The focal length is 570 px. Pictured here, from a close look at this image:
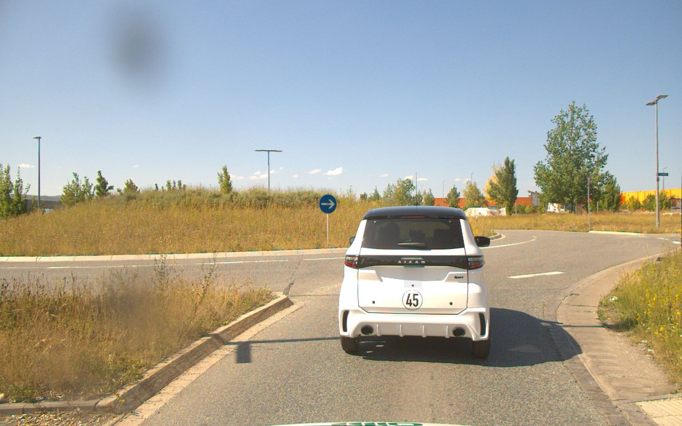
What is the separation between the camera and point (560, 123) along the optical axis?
184 feet

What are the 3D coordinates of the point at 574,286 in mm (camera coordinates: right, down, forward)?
(3920, 1266, 9884)

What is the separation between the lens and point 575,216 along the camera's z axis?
145 feet

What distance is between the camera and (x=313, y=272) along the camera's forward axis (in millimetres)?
12124

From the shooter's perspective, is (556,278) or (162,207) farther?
(162,207)

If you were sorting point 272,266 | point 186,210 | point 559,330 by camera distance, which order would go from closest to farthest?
point 559,330
point 272,266
point 186,210

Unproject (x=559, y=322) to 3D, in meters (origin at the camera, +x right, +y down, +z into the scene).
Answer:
(2.70, 1.36, 7.26)

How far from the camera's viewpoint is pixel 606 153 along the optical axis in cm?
5457

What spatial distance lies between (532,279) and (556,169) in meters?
47.8

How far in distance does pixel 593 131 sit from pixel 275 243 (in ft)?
152

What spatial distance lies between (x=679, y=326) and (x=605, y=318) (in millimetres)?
1731

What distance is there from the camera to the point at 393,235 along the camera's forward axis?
548 centimetres

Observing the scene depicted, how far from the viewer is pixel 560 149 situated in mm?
55598

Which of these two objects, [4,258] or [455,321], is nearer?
[455,321]

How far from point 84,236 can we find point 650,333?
17.4 metres

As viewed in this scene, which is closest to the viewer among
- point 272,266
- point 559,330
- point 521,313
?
point 559,330

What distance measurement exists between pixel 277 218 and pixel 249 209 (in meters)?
1.28

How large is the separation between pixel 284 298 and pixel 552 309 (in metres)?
3.80

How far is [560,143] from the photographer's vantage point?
56.1 m

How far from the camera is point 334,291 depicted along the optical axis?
31.8 feet

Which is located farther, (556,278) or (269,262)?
(269,262)

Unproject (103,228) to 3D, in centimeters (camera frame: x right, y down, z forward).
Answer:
(-841, 63, 1985)

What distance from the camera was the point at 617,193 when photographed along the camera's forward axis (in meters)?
66.3
